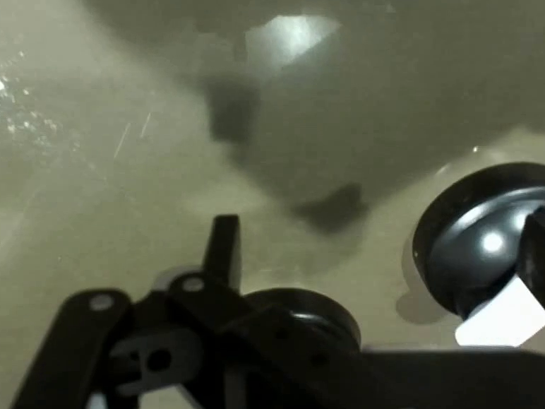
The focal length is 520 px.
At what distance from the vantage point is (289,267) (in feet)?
0.981

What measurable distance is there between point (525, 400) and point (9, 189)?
250 millimetres

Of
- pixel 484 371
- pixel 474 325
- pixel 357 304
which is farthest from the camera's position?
pixel 357 304

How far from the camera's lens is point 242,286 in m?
0.305

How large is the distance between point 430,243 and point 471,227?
0.023 metres

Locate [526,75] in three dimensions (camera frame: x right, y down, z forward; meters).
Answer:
(0.118, -0.060, 0.237)

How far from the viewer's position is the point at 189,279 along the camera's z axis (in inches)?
4.62

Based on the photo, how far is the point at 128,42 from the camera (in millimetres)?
222

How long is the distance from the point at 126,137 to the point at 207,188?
4.7 cm

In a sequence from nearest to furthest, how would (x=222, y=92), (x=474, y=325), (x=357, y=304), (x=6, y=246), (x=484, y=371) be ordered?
(x=484, y=371), (x=222, y=92), (x=474, y=325), (x=6, y=246), (x=357, y=304)

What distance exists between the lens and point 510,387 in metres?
0.088

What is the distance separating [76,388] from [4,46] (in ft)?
0.610

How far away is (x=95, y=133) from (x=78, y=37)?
0.045m

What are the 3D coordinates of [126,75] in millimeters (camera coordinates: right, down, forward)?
(-65, -58, 230)

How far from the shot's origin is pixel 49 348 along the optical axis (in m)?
0.097

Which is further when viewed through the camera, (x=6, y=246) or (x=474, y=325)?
(x=6, y=246)

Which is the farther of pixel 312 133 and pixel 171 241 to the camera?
pixel 171 241

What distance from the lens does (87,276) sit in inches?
11.64

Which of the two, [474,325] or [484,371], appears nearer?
[484,371]

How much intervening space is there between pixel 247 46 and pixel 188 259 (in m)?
0.126

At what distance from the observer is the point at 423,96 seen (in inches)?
9.47

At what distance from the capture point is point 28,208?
268 millimetres

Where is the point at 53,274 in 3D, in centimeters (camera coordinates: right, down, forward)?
(-12.2, 3.9, 29.4)
